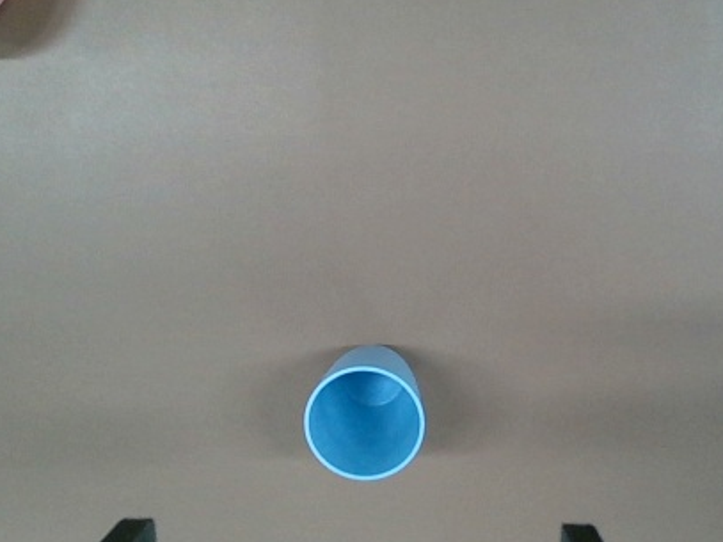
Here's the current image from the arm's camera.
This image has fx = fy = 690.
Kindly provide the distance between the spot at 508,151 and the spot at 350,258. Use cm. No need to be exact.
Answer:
14 centimeters
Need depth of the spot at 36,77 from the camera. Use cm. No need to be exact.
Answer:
53 centimeters
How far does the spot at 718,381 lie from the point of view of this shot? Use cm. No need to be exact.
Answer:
52 centimeters
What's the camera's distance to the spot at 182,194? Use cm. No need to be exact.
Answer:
53 centimeters
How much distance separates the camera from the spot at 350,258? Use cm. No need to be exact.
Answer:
53 centimeters
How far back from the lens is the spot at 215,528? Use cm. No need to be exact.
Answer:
58 centimeters
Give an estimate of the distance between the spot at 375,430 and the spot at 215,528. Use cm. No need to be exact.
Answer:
18 centimeters
